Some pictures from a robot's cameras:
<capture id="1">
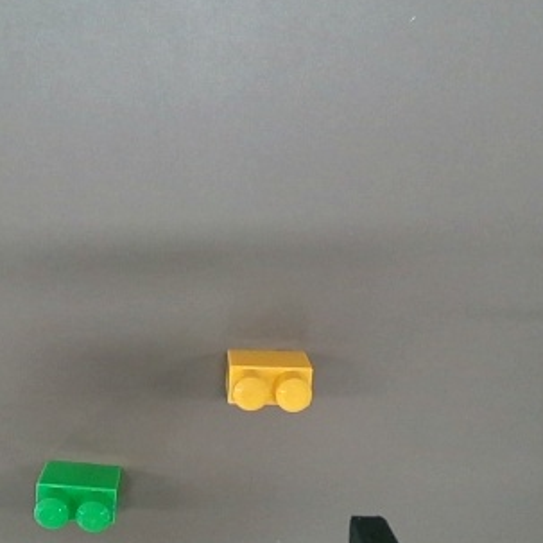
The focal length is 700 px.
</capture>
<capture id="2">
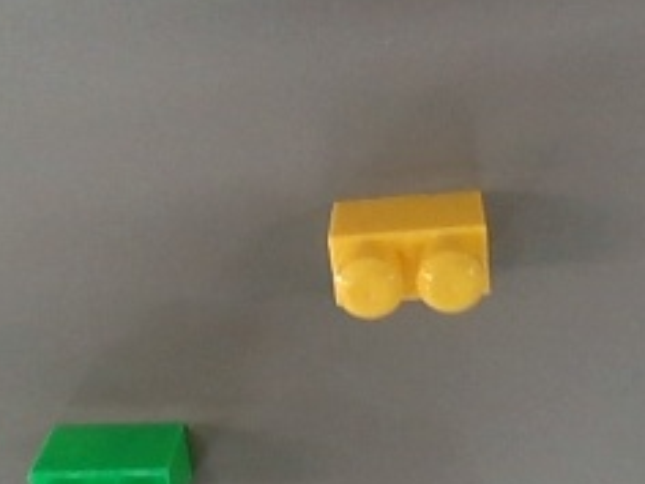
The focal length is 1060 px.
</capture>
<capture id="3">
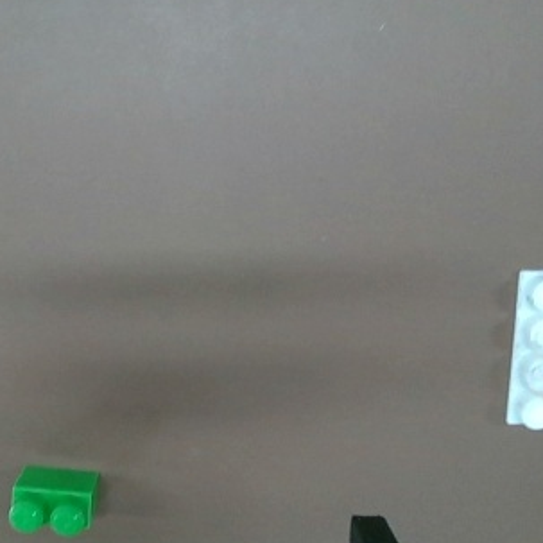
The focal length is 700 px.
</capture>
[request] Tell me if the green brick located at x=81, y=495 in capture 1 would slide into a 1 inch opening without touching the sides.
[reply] no
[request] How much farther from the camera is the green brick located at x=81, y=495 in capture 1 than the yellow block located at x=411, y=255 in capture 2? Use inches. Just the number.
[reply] 5.0
